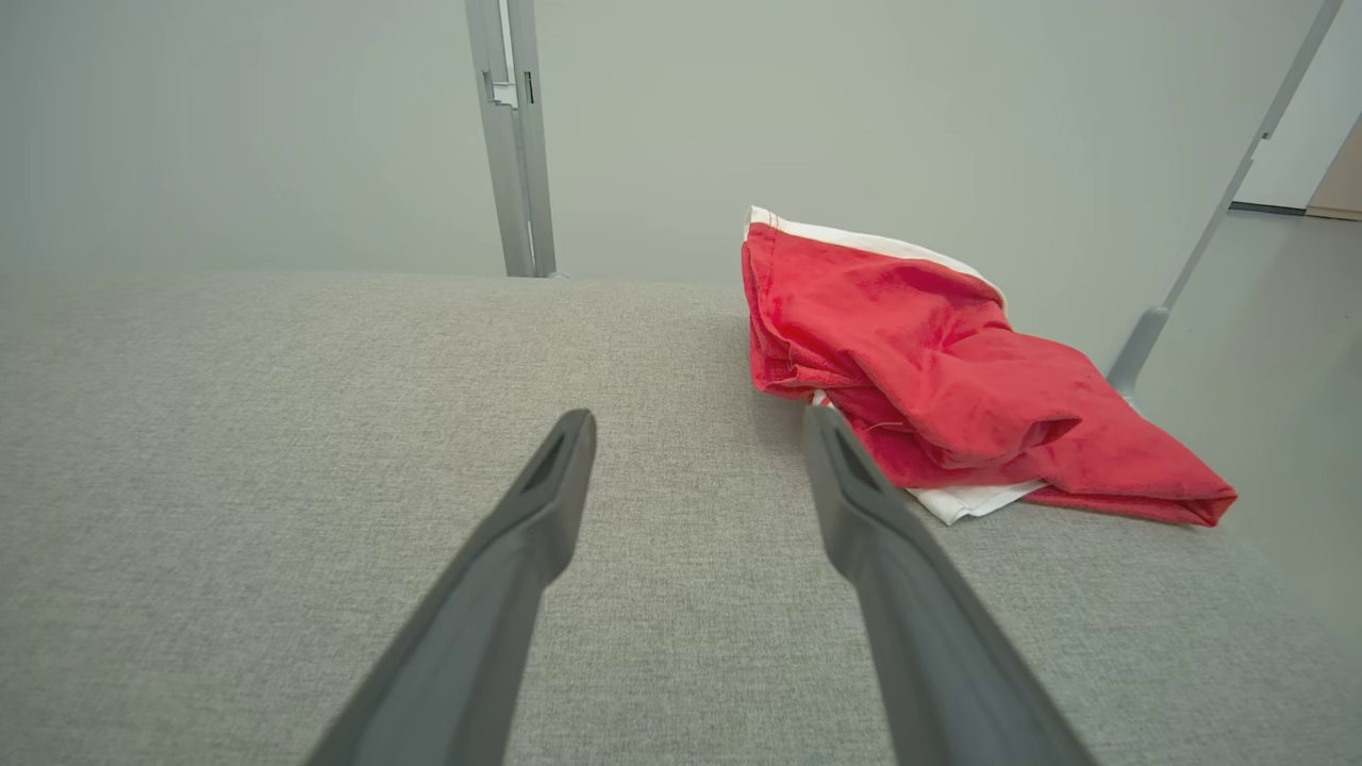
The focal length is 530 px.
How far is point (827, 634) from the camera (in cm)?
19.5
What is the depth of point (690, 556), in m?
0.21
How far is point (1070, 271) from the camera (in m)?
0.72
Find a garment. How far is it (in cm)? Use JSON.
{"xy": [981, 408], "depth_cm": 22.4}
